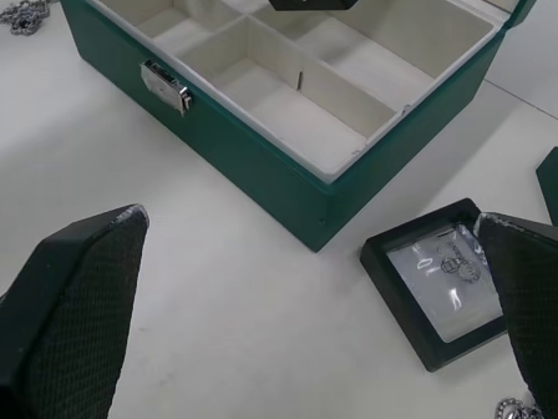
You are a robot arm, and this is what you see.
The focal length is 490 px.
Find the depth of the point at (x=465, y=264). 9.9in
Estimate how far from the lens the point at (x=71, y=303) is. 2.6in
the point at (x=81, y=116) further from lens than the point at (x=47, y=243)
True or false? true
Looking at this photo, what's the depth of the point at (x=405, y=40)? 12.9in
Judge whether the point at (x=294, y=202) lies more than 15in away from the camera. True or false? false
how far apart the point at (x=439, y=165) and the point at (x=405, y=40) 3.7in
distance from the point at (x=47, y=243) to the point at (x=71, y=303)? 0.5in
